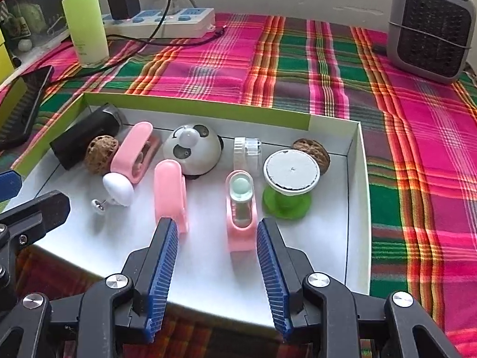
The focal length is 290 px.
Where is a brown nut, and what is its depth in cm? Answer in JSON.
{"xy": [307, 146], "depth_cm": 18.8}
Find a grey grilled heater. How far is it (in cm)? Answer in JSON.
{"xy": [431, 20], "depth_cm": 24.0}
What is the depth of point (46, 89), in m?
0.33
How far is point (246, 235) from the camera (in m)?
0.15
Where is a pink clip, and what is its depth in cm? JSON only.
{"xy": [135, 154], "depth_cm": 19.9}
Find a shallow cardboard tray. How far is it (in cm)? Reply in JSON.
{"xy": [217, 282], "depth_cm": 15.2}
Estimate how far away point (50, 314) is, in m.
0.06
